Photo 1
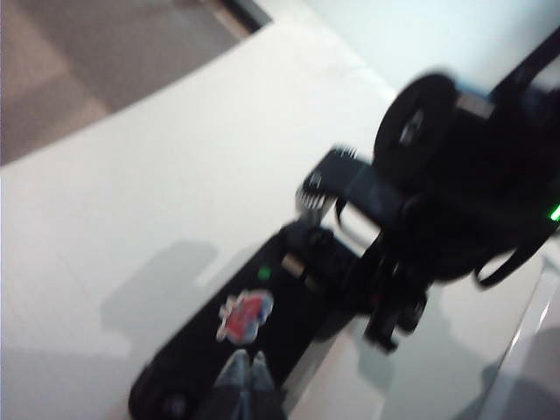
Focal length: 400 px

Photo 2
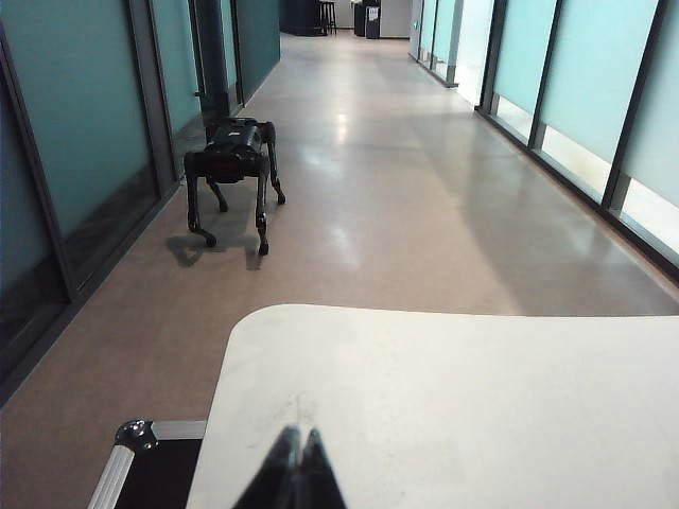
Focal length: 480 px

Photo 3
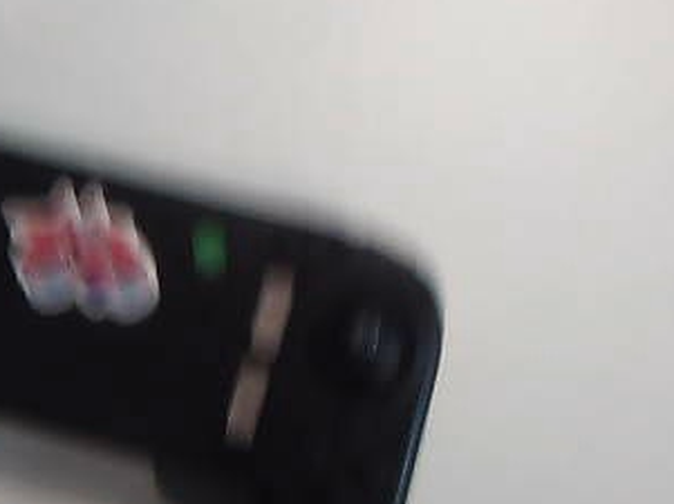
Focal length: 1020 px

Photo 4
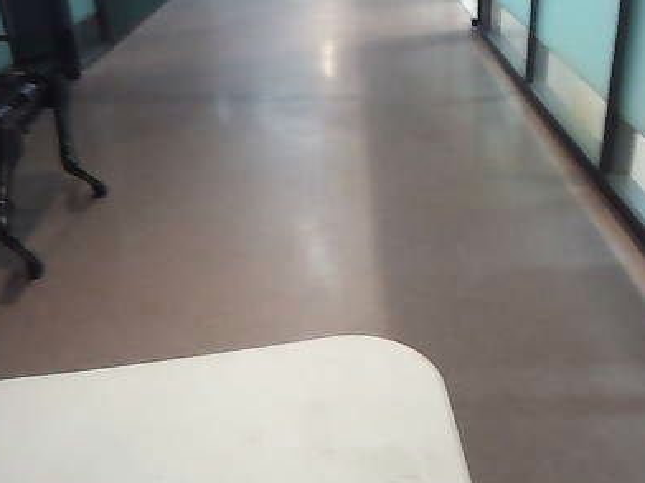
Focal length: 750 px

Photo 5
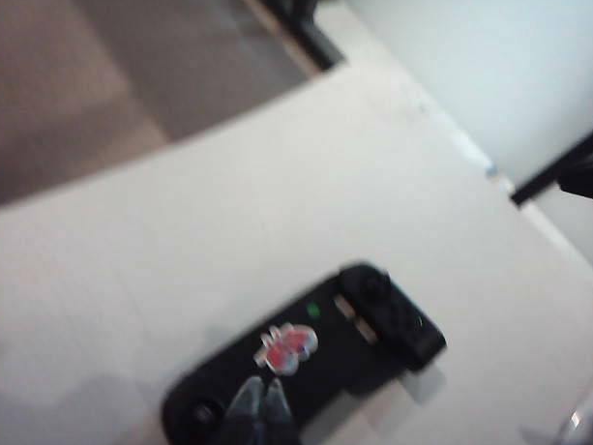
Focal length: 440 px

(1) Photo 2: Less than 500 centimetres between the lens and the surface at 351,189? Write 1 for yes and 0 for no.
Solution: 1
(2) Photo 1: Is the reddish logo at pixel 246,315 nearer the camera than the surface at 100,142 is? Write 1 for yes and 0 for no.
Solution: 1
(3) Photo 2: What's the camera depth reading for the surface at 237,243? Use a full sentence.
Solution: The scene depth at the surface at 237,243 is 228.1 centimetres.
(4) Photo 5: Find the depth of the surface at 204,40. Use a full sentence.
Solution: The surface at 204,40 has a depth from the camera of 161.1 centimetres.
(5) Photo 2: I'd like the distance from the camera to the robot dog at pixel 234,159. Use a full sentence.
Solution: Seen from the camera, the robot dog at pixel 234,159 lies at a depth of 213.0 centimetres.
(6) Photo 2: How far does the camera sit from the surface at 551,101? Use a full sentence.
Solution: The surface at 551,101 appears at a camera distance of 313.1 centimetres.
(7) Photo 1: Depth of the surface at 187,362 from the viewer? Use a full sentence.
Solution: The depth of the surface at 187,362 is 27.2 centimetres.
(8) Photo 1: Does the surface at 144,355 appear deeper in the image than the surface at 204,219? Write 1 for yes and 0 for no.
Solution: 0
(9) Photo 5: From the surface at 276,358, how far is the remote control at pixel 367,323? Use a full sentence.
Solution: A straight line from the surface at 276,358 to the remote control at pixel 367,323 would be 8.5 centimetres long.
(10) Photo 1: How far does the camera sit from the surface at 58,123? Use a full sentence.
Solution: In camera coordinates, the surface at 58,123 has a depth of 121.0 centimetres.
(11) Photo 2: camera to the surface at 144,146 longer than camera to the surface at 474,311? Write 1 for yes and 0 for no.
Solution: 1
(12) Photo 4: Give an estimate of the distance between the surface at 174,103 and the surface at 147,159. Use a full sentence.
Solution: The distance from the surface at 174,103 to the surface at 147,159 is 74.4 centimetres.
